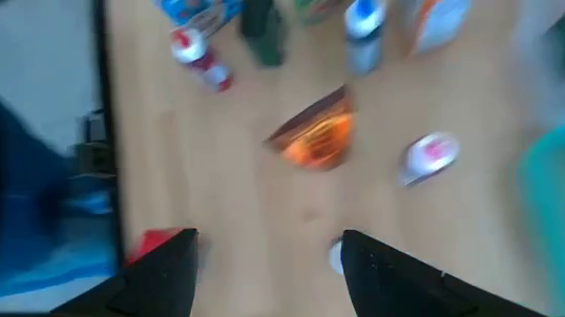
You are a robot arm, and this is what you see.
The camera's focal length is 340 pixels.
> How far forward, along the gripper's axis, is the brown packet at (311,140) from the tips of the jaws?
For the fingertips to be even with the brown packet at (311,140), the arm must advance 21.1 centimeters.
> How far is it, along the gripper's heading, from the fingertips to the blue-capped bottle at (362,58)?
The axial distance from the jaws to the blue-capped bottle at (362,58) is 27.0 centimeters.
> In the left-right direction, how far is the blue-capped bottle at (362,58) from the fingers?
The lateral offset of the blue-capped bottle at (362,58) from the gripper fingertips is 11.2 centimeters to the right.
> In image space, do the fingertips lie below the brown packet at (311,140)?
Yes.
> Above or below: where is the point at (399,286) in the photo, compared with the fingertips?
In the photo, the point at (399,286) is below the fingertips.
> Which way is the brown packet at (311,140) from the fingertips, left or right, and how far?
The lateral move that lines the hand up with the brown packet at (311,140) is 5.3 centimeters to the right.
